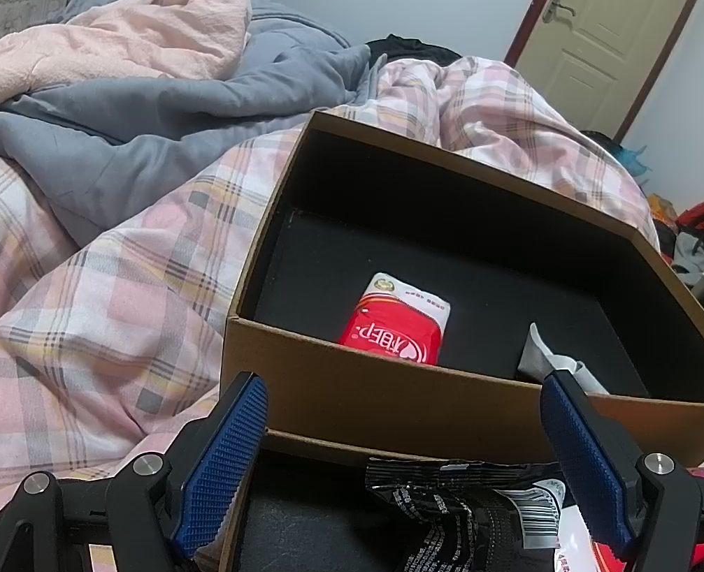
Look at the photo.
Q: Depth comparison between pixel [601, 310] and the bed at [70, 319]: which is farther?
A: pixel [601, 310]
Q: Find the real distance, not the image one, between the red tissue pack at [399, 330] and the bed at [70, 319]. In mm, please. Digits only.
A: 191
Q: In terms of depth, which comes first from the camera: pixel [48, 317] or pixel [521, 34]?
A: pixel [48, 317]
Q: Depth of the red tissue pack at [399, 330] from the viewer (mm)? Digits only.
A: 223
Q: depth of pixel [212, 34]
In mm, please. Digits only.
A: 402
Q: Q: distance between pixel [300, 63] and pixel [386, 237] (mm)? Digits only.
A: 280
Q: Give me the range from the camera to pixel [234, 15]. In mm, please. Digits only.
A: 407
